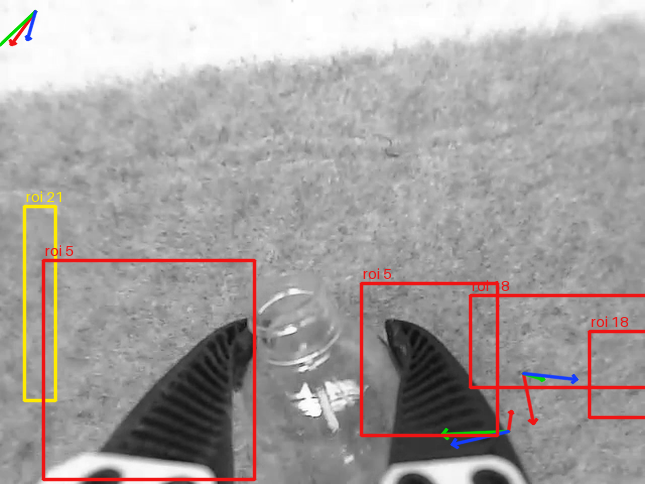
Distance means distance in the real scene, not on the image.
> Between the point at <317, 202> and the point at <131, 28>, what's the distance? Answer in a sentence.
Measured in 3D, the distance from the point at <317, 202> to the point at <131, 28> is 2.9 inches.
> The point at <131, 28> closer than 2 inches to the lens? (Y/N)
N
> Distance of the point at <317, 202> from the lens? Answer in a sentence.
The distance from the camera to the point at <317, 202> is 5.9 inches.
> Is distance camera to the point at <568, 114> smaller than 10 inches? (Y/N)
Y
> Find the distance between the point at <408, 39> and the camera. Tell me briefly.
The point at <408, 39> is at a depth of 5.4 inches.
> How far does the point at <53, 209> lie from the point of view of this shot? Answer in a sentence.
In this image, the depth of the point at <53, 209> is roughly 5.7 inches.
